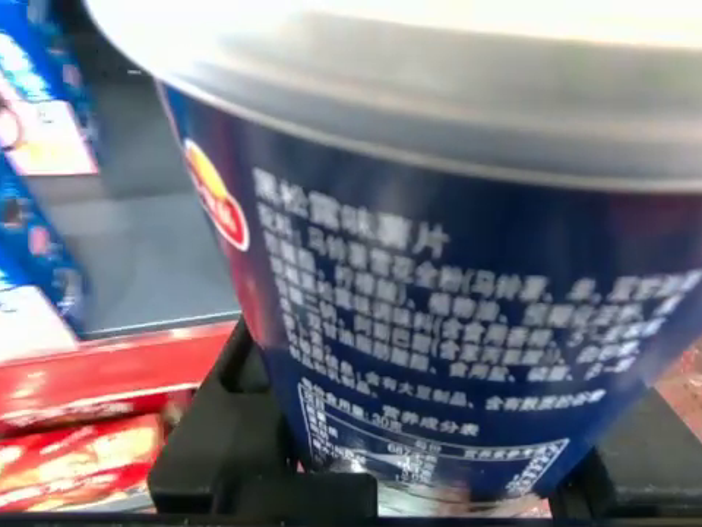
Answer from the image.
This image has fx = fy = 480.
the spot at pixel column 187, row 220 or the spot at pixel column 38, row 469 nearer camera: the spot at pixel column 187, row 220
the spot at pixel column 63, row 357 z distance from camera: 27.5 cm
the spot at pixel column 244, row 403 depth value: 8.2 cm
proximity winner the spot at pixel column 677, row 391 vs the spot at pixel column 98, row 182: the spot at pixel column 98, row 182
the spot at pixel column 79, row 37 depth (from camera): 38.2 cm
